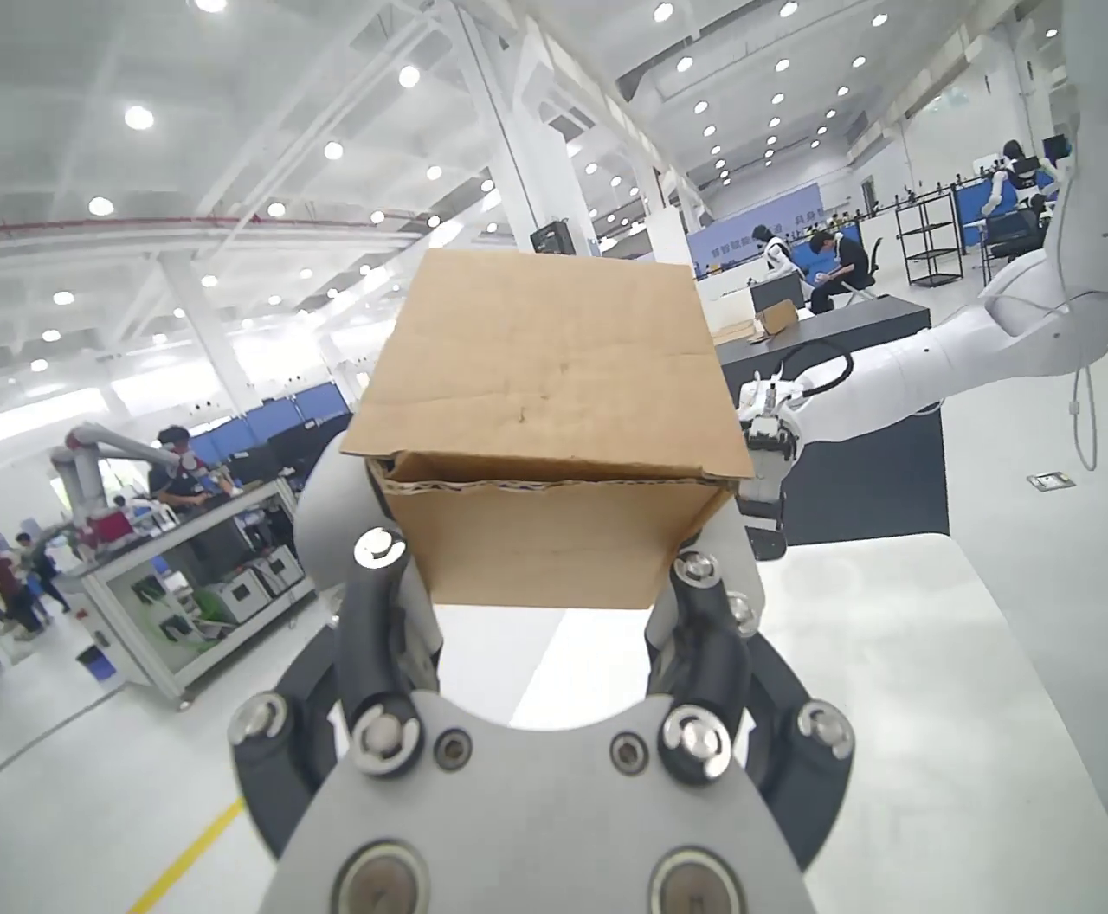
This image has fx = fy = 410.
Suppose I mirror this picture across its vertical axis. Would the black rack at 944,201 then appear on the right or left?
left
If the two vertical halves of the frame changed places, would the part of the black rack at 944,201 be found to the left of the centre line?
yes
